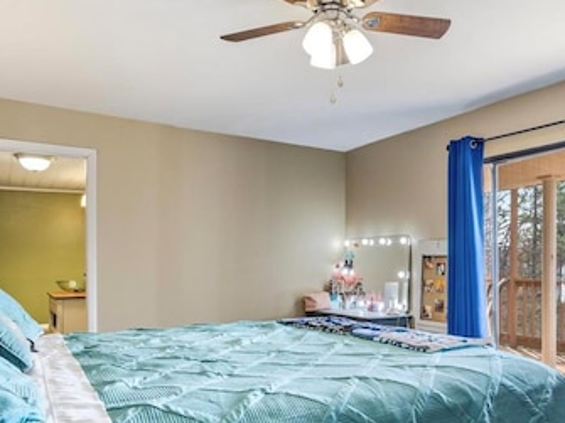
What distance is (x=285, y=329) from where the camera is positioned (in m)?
2.83

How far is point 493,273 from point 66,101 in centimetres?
372

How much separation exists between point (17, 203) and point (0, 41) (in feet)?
18.7

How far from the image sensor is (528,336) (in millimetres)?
3890

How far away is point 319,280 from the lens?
18.6 ft

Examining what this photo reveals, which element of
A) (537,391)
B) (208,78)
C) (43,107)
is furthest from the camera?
(43,107)

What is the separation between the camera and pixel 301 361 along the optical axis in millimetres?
1933

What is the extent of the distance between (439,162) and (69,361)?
3488 millimetres

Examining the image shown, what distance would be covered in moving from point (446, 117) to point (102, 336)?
129 inches

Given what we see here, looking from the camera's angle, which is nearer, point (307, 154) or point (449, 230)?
point (449, 230)

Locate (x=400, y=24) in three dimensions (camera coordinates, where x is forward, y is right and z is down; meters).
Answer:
(2.29, 0.54, -0.82)

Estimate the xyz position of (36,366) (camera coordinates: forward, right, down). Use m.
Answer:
(1.89, -0.83, 0.54)

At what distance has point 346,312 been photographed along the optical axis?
488 cm

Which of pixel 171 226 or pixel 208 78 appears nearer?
pixel 208 78

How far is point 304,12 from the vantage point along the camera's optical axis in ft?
9.21

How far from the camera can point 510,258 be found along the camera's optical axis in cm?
399

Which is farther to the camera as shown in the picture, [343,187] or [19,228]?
[19,228]

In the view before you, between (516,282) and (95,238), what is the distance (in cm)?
359

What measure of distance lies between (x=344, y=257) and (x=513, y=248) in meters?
2.15

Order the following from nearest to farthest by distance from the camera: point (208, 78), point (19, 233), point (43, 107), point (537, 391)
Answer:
1. point (537, 391)
2. point (208, 78)
3. point (43, 107)
4. point (19, 233)

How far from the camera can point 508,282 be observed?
4.00 meters

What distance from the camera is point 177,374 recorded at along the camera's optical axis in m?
1.75

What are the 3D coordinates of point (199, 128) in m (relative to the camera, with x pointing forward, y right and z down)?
(5.17, -0.74, -0.76)
